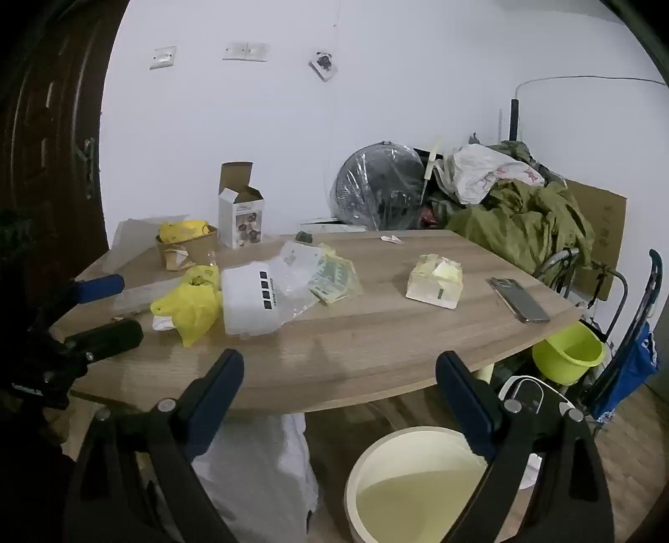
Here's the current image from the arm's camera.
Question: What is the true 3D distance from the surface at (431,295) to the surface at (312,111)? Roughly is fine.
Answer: about 818 millimeters

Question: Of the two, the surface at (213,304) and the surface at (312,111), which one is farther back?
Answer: the surface at (312,111)

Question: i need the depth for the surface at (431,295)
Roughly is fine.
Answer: about 413 millimeters

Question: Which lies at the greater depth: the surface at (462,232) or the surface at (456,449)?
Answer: the surface at (462,232)

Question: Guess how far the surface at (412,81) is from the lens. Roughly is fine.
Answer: about 925 millimeters

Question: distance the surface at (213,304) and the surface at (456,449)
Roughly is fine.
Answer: about 436 millimeters

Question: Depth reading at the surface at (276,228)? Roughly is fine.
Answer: about 978 millimeters

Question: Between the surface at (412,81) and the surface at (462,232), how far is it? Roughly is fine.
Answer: about 802 millimeters

